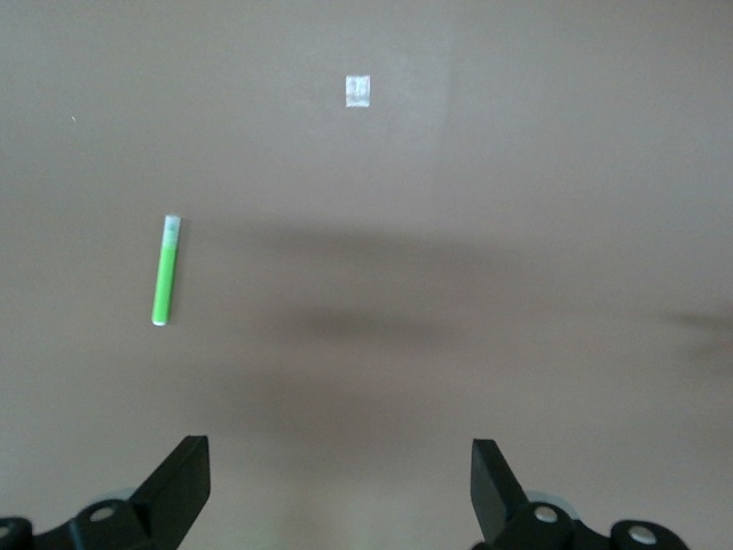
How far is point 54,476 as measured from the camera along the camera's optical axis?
573 millimetres

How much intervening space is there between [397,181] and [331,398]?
0.889ft

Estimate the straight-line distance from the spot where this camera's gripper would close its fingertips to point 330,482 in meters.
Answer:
0.456

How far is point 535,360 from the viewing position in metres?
0.531

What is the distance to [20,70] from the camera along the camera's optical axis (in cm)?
45.5

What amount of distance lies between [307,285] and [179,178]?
0.595 ft

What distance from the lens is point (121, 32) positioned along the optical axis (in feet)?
1.462

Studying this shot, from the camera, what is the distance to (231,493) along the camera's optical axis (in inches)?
22.70

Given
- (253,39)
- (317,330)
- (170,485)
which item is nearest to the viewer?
(170,485)

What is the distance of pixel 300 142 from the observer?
1.536 feet

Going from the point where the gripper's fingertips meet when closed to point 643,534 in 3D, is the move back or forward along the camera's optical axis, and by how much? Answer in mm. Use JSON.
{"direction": "back", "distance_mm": 70}

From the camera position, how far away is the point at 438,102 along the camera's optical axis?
0.456 meters

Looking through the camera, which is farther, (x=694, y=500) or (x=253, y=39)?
(x=694, y=500)

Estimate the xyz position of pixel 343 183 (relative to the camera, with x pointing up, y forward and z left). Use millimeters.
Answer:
(104, 480, 29)

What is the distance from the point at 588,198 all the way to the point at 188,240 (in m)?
0.443

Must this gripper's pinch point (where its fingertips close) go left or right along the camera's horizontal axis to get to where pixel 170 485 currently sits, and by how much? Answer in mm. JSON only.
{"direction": "left", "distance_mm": 45}

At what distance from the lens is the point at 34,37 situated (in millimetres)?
447

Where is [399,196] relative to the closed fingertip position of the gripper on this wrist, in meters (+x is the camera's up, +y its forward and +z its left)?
(0.153, 0.319, -0.042)

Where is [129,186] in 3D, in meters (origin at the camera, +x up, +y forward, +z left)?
(0.102, 0.481, 0.262)

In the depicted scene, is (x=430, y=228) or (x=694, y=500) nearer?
(x=430, y=228)

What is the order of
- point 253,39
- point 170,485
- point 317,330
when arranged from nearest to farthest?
point 170,485 → point 253,39 → point 317,330

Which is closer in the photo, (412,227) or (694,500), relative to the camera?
(412,227)

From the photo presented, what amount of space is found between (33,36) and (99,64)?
0.220ft

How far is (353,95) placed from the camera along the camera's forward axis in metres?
0.455

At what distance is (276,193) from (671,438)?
57.0 cm

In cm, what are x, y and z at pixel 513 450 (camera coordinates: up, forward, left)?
(-21.6, 55.9, -18.2)

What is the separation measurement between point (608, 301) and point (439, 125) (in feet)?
0.924
